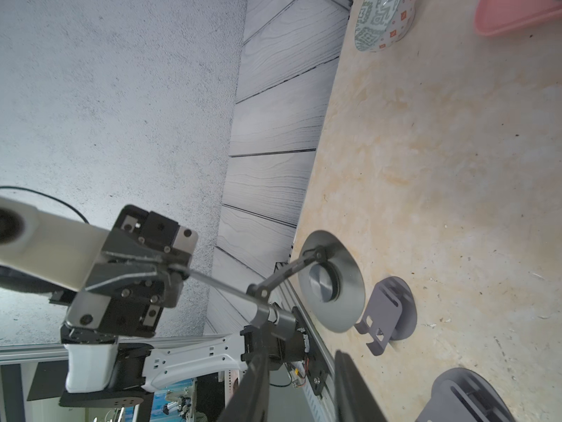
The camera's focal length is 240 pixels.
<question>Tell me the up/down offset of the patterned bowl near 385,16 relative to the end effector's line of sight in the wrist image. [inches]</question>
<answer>7 in up in the tool frame.</answer>
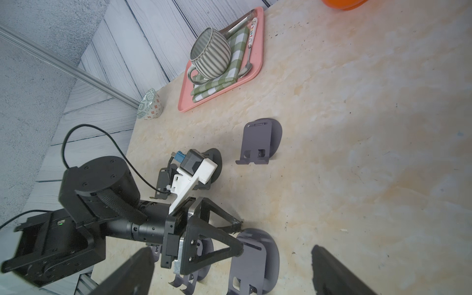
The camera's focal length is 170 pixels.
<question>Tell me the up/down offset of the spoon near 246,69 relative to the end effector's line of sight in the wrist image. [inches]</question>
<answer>3 in up in the tool frame.</answer>
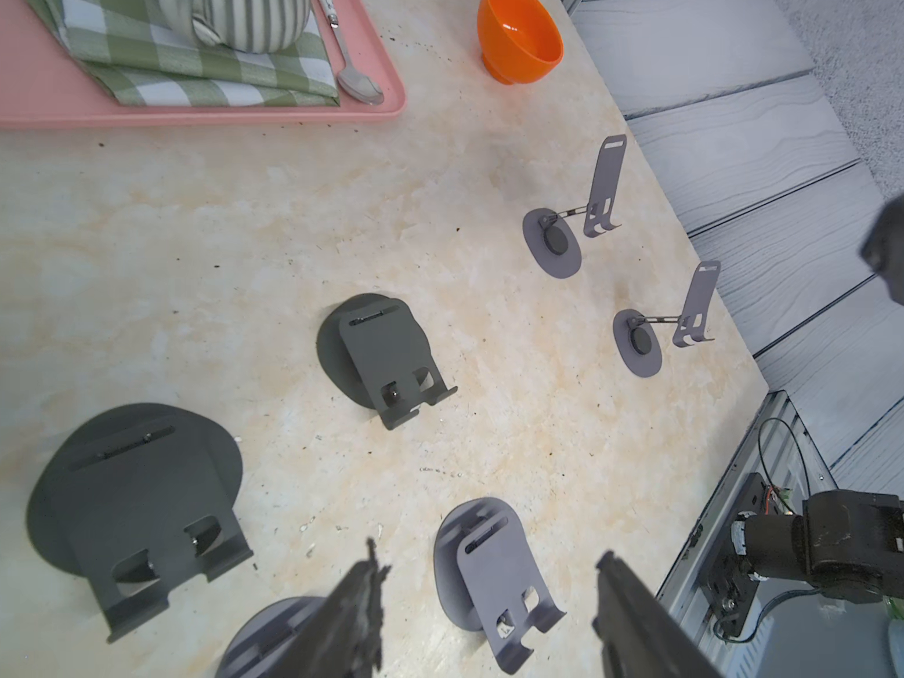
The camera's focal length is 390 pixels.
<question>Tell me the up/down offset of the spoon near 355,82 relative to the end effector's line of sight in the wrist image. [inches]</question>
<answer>5 in up in the tool frame.</answer>
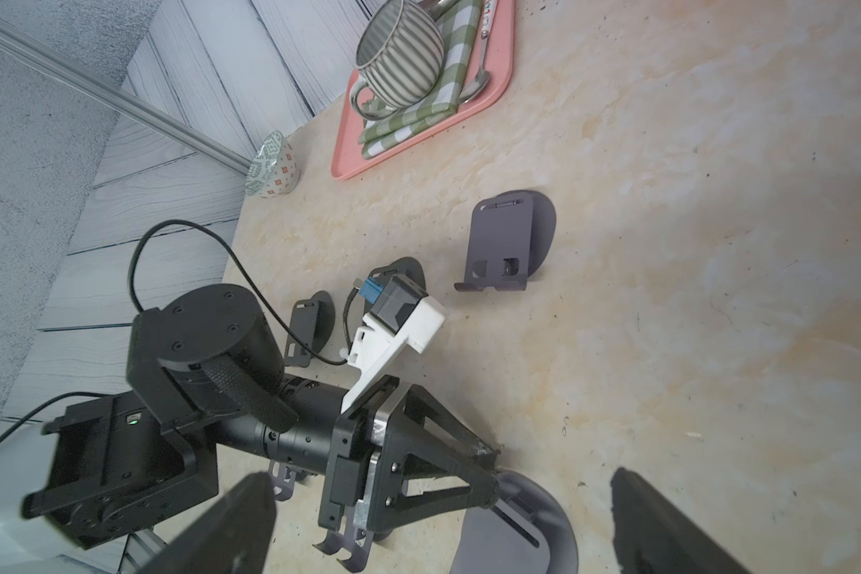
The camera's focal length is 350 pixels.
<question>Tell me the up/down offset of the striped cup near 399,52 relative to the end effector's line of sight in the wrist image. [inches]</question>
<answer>5 in up in the tool frame.</answer>
